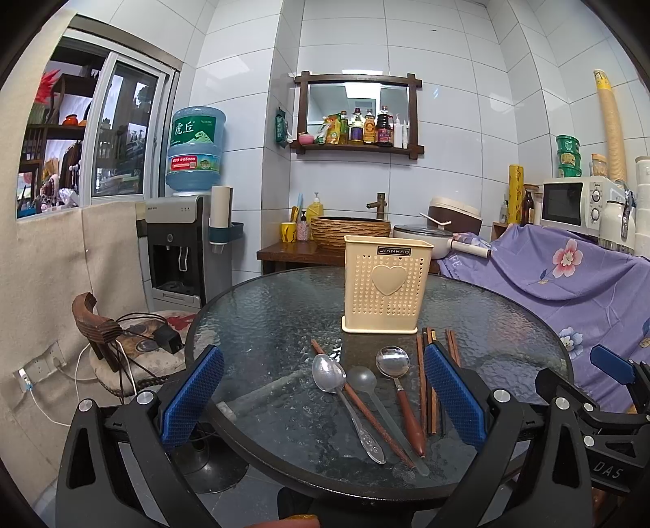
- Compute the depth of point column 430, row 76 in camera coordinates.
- 1104 mm
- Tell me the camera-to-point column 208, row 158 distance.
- 896 mm
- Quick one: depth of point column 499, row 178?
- 1201 mm
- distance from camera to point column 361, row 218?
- 1317 mm
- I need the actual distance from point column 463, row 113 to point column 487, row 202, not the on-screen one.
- 585 mm
